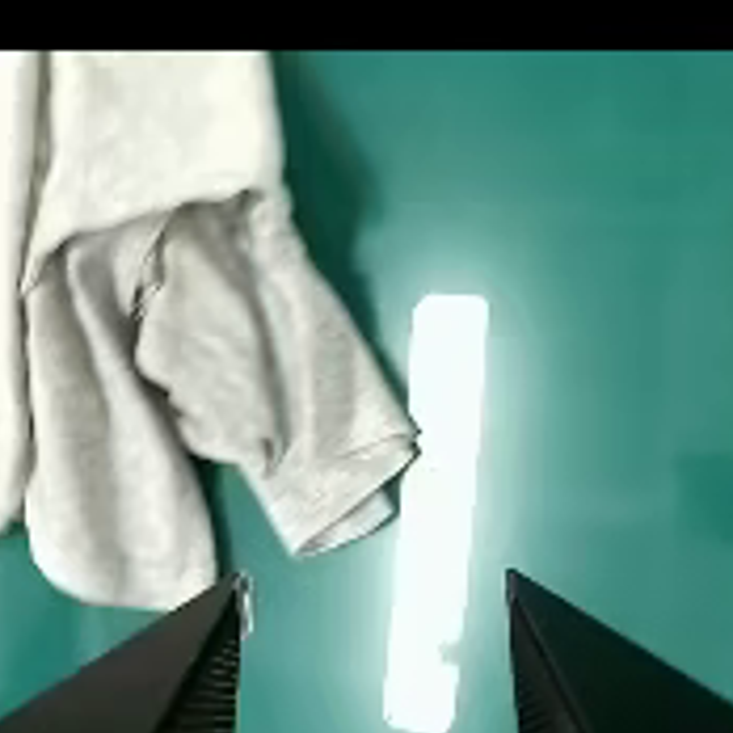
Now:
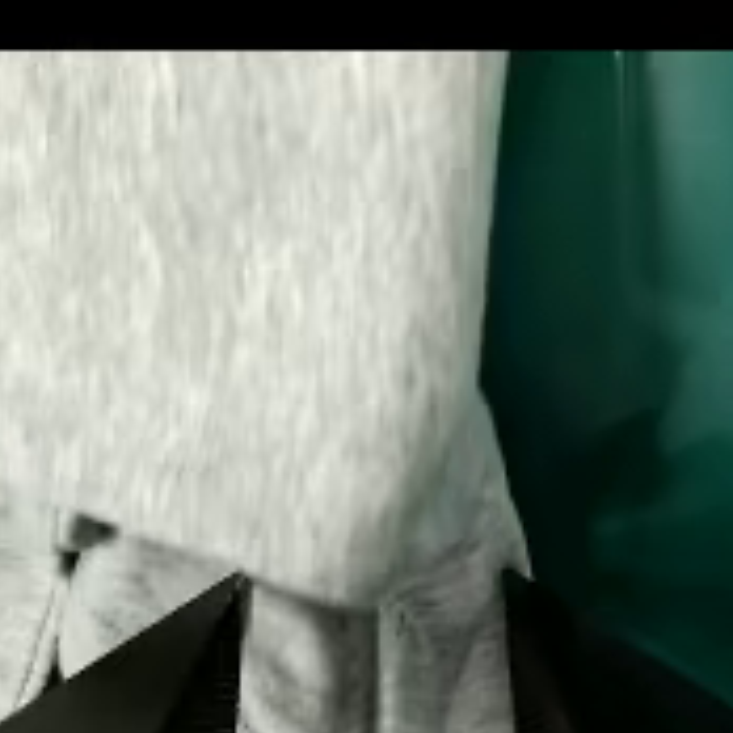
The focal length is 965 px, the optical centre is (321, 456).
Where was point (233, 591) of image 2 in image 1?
on the gripper
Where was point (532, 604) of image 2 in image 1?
on the gripper
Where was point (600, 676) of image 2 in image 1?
on the gripper
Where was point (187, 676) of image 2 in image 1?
on the gripper
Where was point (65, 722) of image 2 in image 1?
on the gripper
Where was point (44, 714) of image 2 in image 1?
on the gripper
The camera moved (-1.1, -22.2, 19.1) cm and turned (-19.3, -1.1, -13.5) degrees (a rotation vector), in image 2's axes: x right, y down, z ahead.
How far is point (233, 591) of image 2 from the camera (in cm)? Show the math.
Same point in image 1: it moves with the camera, so can't triangulate
Depth ≈ 15.7 cm
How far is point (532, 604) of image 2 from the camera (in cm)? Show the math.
Same point in image 1: it moves with the camera, so can't triangulate
Depth ≈ 15.4 cm
